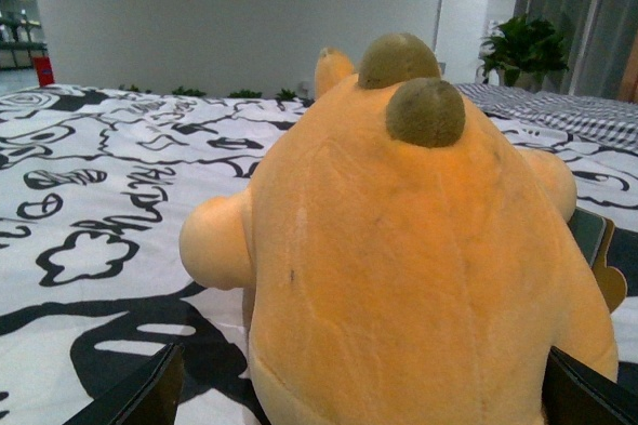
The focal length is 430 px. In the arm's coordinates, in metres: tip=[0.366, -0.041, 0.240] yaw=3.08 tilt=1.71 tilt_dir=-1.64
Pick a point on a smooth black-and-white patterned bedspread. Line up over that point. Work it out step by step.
Smooth black-and-white patterned bedspread: pixel (72, 195)
Where the gripper would land: (354, 360)
Gap right in the image ≈ -0.244 m
Gap up in the image ≈ 0.319 m
Image right, in the arm's axes = (cos(yaw), sin(yaw)) = (cos(3.08), sin(3.08)) = (-0.998, 0.062)
Image up, in the arm's axes = (-sin(yaw), cos(yaw)) = (-0.062, -0.998)
Move = gap right × image right + gap up × image up = -0.244 × (-0.998, 0.062) + 0.319 × (-0.062, -0.998) = (0.224, -0.333) m
Goal = tip + move = (0.366, -0.041) + (0.224, -0.333) = (0.590, -0.374) m
Distance to move = √(0.224² + (-0.333)²) = 0.401 m
Lined up already (within 0.02 m)? 0.401 ≥ 0.02, so no
